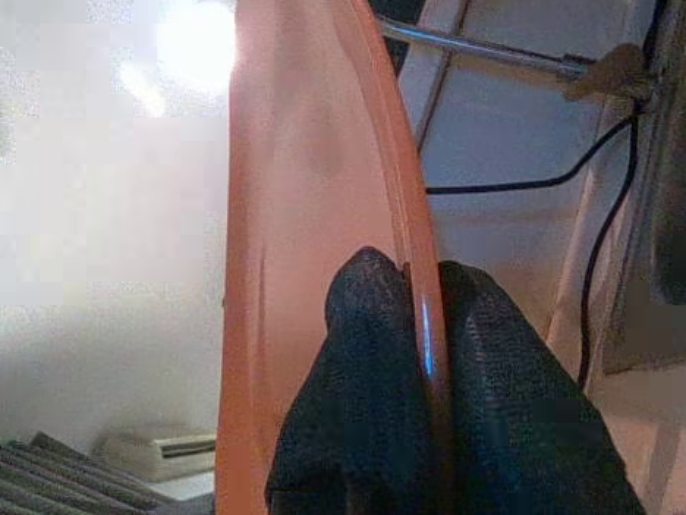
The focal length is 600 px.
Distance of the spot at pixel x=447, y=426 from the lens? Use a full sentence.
The picture puts the spot at pixel x=447, y=426 at a depth of 2.7 inches.
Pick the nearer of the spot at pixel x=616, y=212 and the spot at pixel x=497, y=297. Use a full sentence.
Depth-wise, of the spot at pixel x=616, y=212 and the spot at pixel x=497, y=297, the nearer is the spot at pixel x=497, y=297.
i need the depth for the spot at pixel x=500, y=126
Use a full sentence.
From the lens, the spot at pixel x=500, y=126 is about 23.2 inches away.
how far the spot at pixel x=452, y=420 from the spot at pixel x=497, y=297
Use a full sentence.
The spot at pixel x=497, y=297 lies at a distance from the spot at pixel x=452, y=420 of about 0.7 inches.
